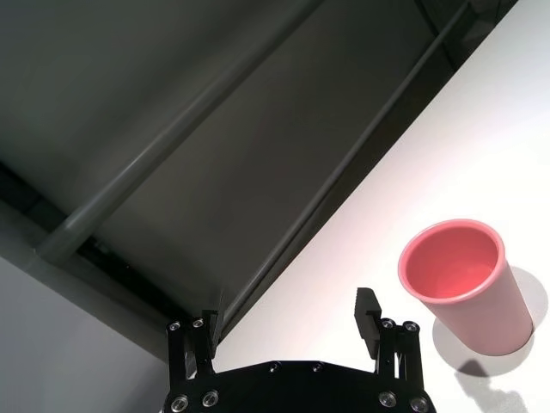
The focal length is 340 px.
Looking through the camera, pixel (319, 122) is about 1.041 m away.
The distance from the camera to pixel (549, 114) is 0.363 m.
The z-distance from the camera to pixel (250, 231) is 0.945 m.
The distance from the camera to pixel (416, 267) is 0.245 m.
Between pixel (357, 366) and pixel (405, 251), the greater distance from the camera belongs to pixel (357, 366).
As the crow flies, pixel (161, 264) to pixel (319, 122) is 0.618 m.
Along the camera's viewing axis, pixel (161, 264) is 0.841 m out.
As the crow flies, pixel (405, 251) to pixel (416, 267) is 0.013 m.
